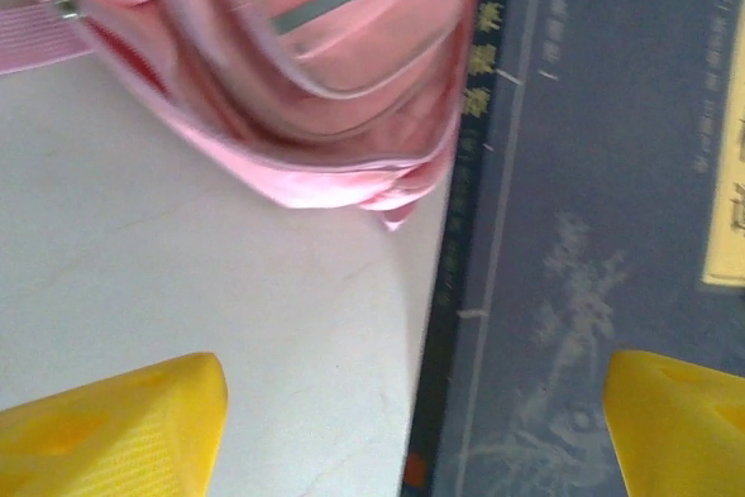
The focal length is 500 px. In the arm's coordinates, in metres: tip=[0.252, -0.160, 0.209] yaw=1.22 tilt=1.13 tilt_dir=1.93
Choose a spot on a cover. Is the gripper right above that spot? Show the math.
Cover: pixel (620, 208)
Where the gripper would land: (4, 333)
Error right in the image ~ 0.054 m
Error up in the image ~ 0.037 m
Image right, in the arm's axes = (cos(yaw), sin(yaw)) = (cos(1.22), sin(1.22)) = (0.344, 0.939)
Image up, in the arm's axes = (-sin(yaw), cos(yaw)) = (-0.939, 0.344)
Move = error right * image right + error up * image up = 0.054 * (0.344, 0.939) + 0.037 * (-0.939, 0.344) = (-0.016, 0.063) m
New position = tip + move = (0.252, -0.160) + (-0.016, 0.063) = (0.236, -0.097) m
Length of the move = sqrt((-0.016)**2 + 0.063**2) = 0.065 m
Lined up (within 0.02 m)? 0.065 >= 0.02, so no
